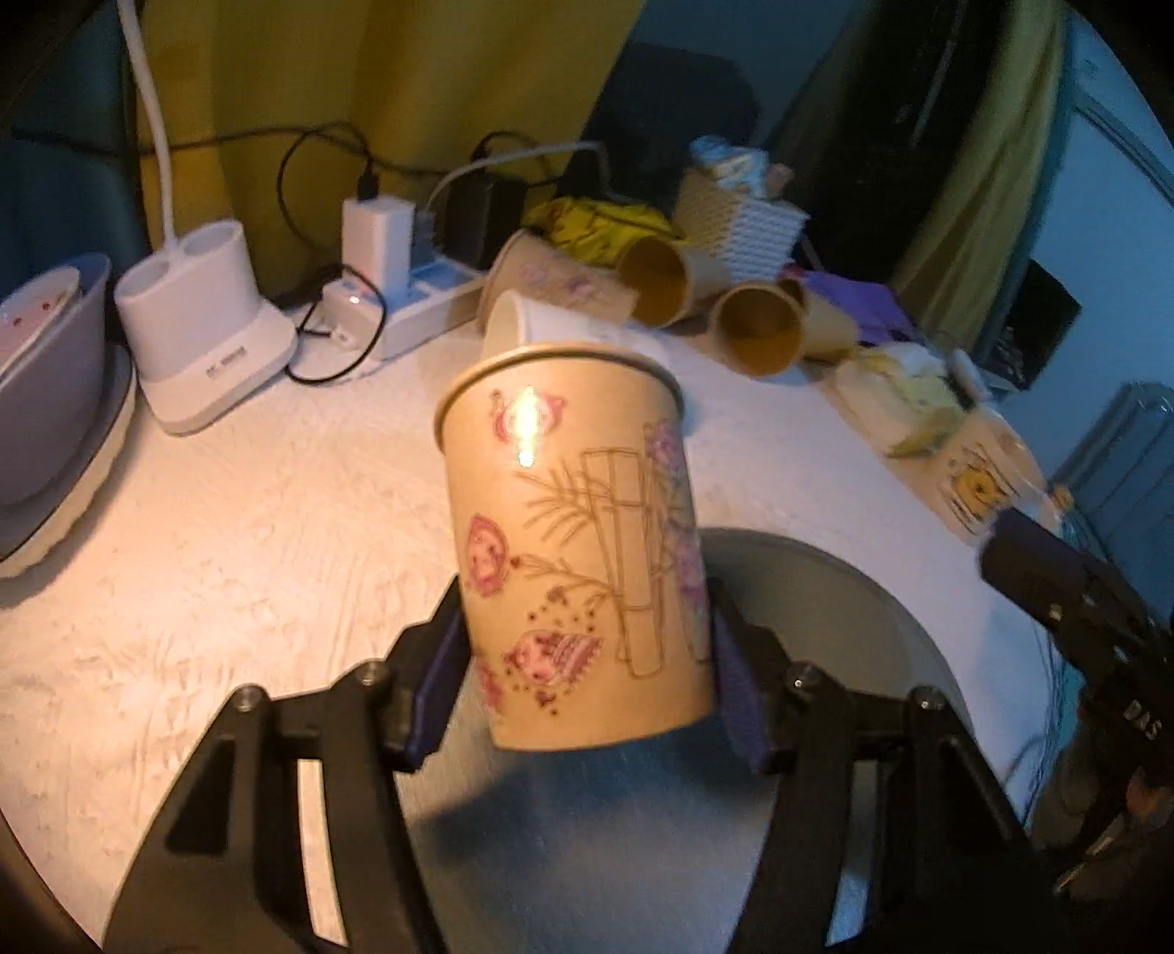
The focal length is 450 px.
breadth of the cup seen at (560,442) = 5.2 centimeters
